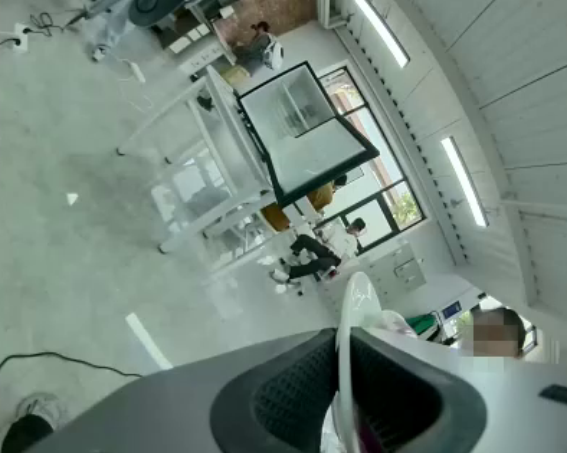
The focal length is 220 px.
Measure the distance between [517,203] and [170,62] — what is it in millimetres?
4728

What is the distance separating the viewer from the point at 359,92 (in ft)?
12.111

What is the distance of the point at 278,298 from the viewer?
2440 millimetres

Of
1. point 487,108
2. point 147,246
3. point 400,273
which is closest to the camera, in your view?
point 147,246

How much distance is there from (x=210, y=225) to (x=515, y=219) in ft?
10.823

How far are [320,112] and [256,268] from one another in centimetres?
168.3

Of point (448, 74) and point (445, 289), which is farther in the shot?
point (445, 289)

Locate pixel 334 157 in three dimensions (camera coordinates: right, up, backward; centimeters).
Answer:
(20.7, 29.4, -87.7)

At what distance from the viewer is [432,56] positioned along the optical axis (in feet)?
5.285

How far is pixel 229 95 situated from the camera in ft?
4.031

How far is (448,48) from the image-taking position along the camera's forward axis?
147.7 cm

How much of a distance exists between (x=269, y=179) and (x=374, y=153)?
1.798ft

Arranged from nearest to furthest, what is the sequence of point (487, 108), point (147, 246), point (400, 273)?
point (147, 246), point (487, 108), point (400, 273)

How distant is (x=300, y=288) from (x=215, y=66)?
12.980ft

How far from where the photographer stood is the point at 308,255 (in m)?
3.117

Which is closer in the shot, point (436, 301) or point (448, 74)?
point (448, 74)

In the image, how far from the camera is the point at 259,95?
1222mm

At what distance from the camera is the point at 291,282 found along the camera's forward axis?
9.857ft

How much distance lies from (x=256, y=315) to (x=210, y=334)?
63.5 centimetres

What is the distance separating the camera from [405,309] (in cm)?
384.7

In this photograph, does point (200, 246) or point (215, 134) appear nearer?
point (215, 134)

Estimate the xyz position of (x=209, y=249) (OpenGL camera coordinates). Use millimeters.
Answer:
(-603, -184, -1795)

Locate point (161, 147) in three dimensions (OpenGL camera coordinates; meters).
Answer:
(-1.060, 0.658, -1.786)
